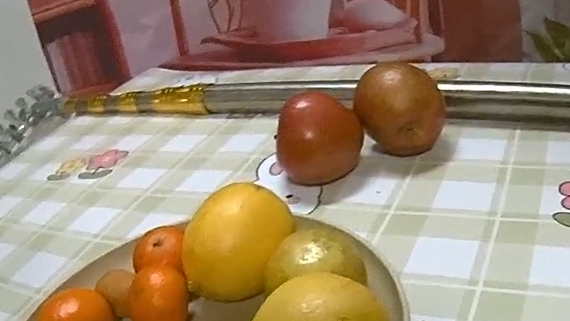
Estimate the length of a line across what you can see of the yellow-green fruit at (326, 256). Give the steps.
Physical size ≈ 4.2 cm
Edges: (269, 262), (360, 253)
Size in pixels = √((360 − 269)² + (262 − 253)²) = 91 px
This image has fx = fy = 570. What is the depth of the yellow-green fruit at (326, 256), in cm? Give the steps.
Depth = focal length × physical size / size in pixels = 570 × 4.2 / 91 = 26.3 cm
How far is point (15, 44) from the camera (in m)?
1.294
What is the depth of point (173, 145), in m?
0.504
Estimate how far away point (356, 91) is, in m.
0.384
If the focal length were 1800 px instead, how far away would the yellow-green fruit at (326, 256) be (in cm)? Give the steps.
Depth = focal length × physical size / size in pixels = 1800 × 4.2 / 91 = 83.1 cm
